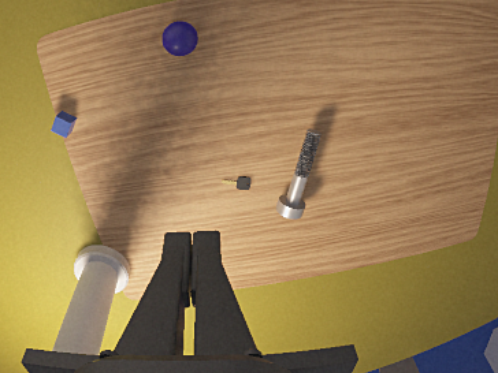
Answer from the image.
Q1. Ignoring left-right and up-down, how far ahead of the fingers along the gripper's axis is the key at pixel x=240, y=182? I need it in millimeters.
A1. approximately 294 millimeters

Q2. How far are the pincers' tips from the block at pixel x=63, y=123? I need it in millimeters.
A2. approximately 331 millimeters

Q3. My hand camera: how far up or down to the ball at pixel x=179, y=38 from my aim? I need it in millimeters.
A3. 45 millimeters up

Q4. Which is more near to the fingers, the surface at x=34, y=137 or the bolt at pixel x=301, y=172?
A4. the bolt at pixel x=301, y=172

Q5. On which side, left or right, of the fingers is the key at pixel x=240, y=182?
A5. right

Q6. Which direction along each gripper axis, and how far, to get the fingertips on the surface at x=287, y=48? I need it in millimeters.
A6. 101 millimeters right / 31 millimeters up / 305 millimeters forward

